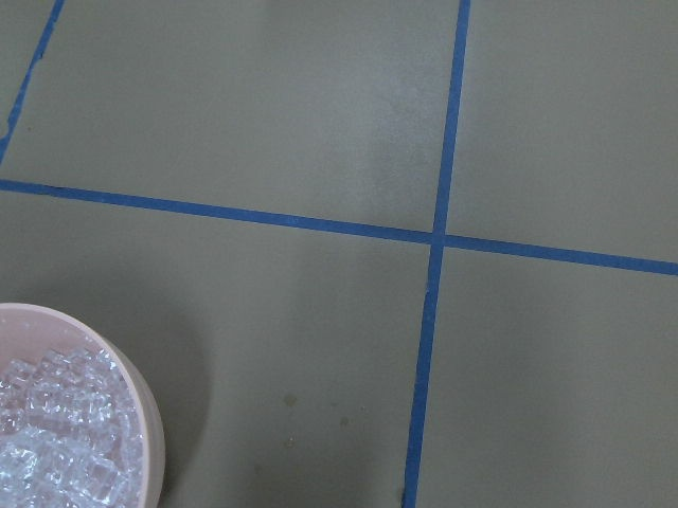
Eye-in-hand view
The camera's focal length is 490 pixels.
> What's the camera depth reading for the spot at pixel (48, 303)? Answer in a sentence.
The scene depth at the spot at pixel (48, 303) is 406mm.
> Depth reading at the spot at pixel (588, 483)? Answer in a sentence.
Relative to the camera, the spot at pixel (588, 483) sits at a depth of 342mm.
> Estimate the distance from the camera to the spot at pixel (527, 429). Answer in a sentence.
The range from the camera to the spot at pixel (527, 429) is 355mm.
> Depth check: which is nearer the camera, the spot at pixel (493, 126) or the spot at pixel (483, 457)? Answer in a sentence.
Looking at the spot at pixel (493, 126) and the spot at pixel (483, 457), the camera sits closer to the spot at pixel (483, 457).
